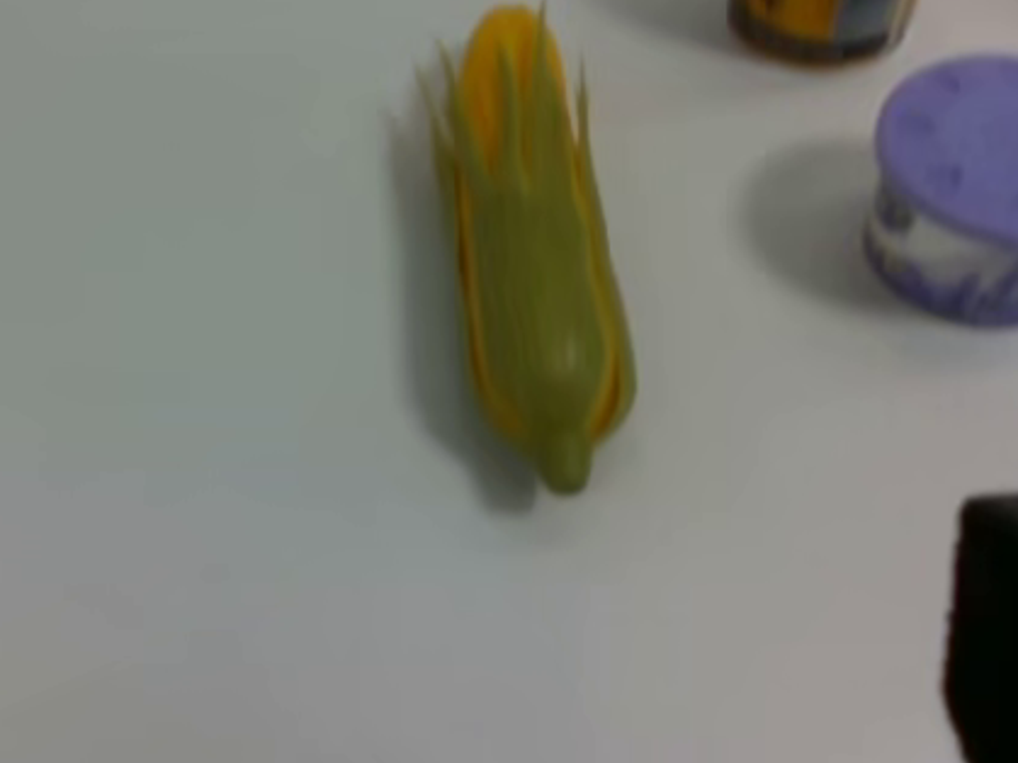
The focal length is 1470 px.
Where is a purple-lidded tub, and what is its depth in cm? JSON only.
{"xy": [970, 232], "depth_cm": 43.5}
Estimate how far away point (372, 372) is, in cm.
47.4
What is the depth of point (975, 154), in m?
0.448
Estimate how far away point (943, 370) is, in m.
0.459
